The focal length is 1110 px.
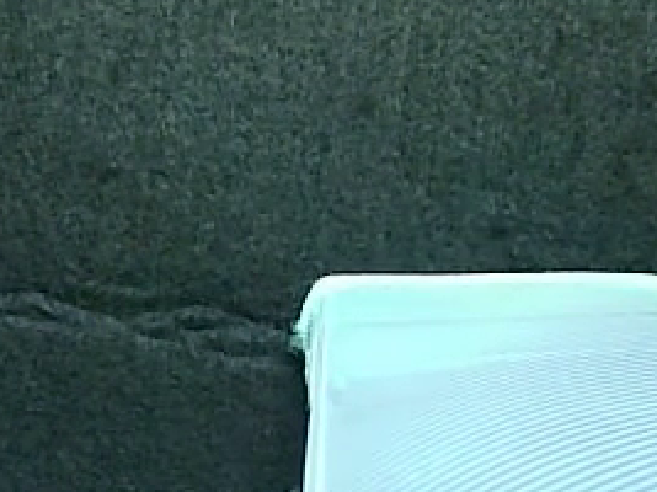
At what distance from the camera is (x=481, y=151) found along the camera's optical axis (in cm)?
26.9

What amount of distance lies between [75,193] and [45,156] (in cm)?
1.2

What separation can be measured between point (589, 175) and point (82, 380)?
13.1 cm

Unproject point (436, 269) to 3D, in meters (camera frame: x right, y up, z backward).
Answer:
(0.026, -0.006, -0.268)

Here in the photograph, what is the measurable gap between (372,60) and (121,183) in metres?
0.067

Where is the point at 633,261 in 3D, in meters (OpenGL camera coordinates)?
(0.074, -0.004, -0.266)

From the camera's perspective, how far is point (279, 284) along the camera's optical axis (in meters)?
0.267

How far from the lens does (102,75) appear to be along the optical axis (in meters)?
0.279

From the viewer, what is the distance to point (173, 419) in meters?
0.264

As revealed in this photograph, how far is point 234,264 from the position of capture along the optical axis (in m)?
0.268

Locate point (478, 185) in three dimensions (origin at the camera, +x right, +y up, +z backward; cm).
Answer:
(3.6, 1.4, -26.8)

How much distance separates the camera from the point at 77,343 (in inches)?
10.57

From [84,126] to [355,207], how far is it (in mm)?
68

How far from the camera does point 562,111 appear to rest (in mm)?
271

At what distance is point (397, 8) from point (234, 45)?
1.59 inches

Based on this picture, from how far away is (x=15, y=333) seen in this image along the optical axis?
10.63 inches

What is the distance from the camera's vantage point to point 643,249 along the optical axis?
0.265 m
